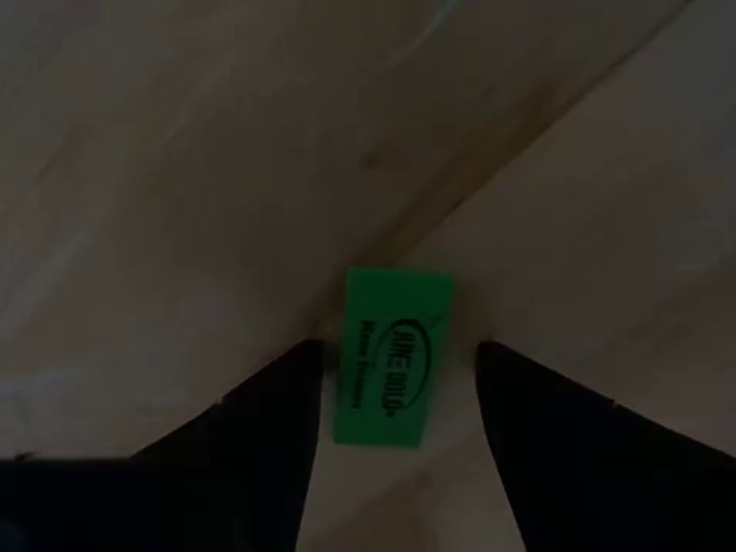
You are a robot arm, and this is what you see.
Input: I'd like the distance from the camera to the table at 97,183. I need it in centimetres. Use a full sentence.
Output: The table at 97,183 sits 9.4cm from the camera.
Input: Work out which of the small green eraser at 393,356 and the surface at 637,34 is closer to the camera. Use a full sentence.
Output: Depth-wise, of the small green eraser at 393,356 and the surface at 637,34, the nearer is the surface at 637,34.
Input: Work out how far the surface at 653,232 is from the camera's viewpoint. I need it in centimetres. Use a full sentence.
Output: The distance from the camera to the surface at 653,232 is 10.1cm.
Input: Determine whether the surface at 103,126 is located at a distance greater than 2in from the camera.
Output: yes
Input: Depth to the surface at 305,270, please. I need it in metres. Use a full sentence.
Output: Seen from the camera, the surface at 305,270 lies at a depth of 0.103m.
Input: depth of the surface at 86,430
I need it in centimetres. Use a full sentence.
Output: The range from the camera to the surface at 86,430 is 12.2cm.
